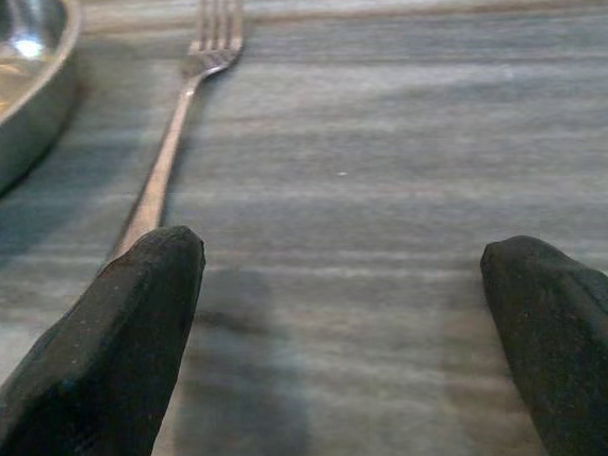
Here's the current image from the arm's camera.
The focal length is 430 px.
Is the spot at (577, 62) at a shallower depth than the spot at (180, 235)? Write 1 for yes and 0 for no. 0
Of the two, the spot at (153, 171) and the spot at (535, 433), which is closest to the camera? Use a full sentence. Depth-wise, of the spot at (153, 171) and the spot at (535, 433), the nearer is the spot at (535, 433).
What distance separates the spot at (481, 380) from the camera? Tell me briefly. The spot at (481, 380) is at a depth of 8.7 centimeters.
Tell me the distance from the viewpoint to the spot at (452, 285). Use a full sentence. The camera sees the spot at (452, 285) at a depth of 9.9 centimeters.
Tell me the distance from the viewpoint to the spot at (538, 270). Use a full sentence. The distance between the lens and the spot at (538, 270) is 7.8 centimeters.
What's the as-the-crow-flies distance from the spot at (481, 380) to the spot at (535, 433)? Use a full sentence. The direct distance between the spot at (481, 380) and the spot at (535, 433) works out to 1.2 centimeters.
